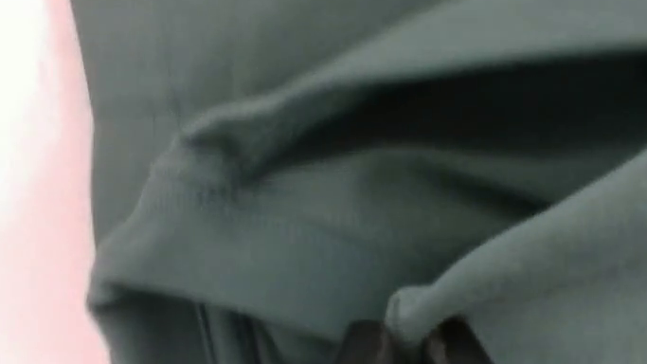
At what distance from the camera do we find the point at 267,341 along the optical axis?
0.535 feet

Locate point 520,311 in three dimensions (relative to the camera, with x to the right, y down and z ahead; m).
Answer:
(0.035, 0.023, 0.152)

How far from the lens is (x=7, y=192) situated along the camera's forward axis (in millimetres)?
218

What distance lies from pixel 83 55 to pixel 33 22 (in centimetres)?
1.5

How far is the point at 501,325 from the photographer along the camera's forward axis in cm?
15.3

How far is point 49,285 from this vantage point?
0.721ft

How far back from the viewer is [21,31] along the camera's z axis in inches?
8.30

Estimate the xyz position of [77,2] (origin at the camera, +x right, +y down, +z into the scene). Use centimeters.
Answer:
(-5.7, -4.2, 20.5)

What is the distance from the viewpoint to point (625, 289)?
150mm

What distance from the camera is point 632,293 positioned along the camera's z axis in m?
0.15

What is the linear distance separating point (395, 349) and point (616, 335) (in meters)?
0.06

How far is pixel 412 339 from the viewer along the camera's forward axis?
0.12m

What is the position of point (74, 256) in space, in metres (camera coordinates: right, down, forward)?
(-0.061, 0.018, 0.217)

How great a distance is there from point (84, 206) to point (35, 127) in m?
0.02

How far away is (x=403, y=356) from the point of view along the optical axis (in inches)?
4.35
